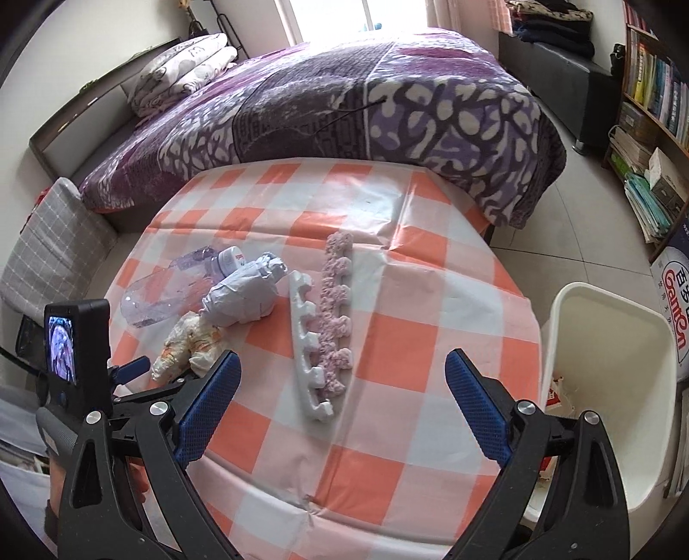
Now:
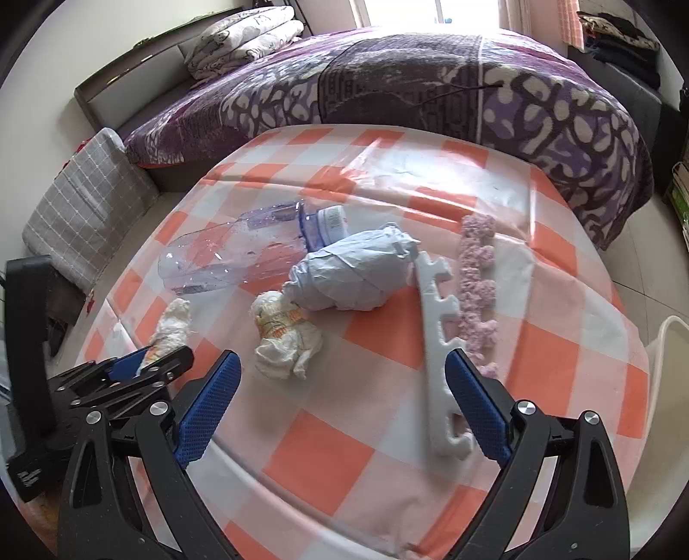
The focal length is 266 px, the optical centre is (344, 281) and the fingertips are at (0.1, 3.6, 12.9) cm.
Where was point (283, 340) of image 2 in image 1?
[209, 353]
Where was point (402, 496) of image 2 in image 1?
[294, 454]
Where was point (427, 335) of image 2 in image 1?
[293, 332]
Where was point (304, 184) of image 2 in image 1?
[218, 227]
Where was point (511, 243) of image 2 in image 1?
[368, 250]
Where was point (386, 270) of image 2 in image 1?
[256, 289]
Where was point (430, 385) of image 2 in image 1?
[297, 368]
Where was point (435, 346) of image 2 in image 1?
[297, 339]
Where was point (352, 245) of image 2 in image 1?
[235, 276]
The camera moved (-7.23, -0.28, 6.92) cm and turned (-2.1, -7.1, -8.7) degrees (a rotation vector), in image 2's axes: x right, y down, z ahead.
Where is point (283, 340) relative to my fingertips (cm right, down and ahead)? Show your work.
Same point in image 1: (209, 353)
Lens distortion: too large to triangulate
Depth by eye ≈ 15.7 cm
Right of the camera ≈ -3.8 cm
Down from the camera ≈ 3.6 cm
Offset = (right, down, depth) - fingertips = (-3.8, 3.6, 15.7) - (0.1, 3.6, 12.9) = (-3.9, 0.0, 2.8) cm
Would closing now pinch that exact spot? no
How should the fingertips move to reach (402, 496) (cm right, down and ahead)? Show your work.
Same point in image 1: (294, 454)
Lens distortion: too large to triangulate
Depth by eye ≈ 11.7 cm
Right of the camera ≈ 3.5 cm
Down from the camera ≈ 12.8 cm
Offset = (right, down, depth) - fingertips = (3.5, 12.8, 11.7) - (0.1, 3.6, 12.9) = (3.4, 9.2, -1.2) cm
Would closing now pinch that exact spot? no
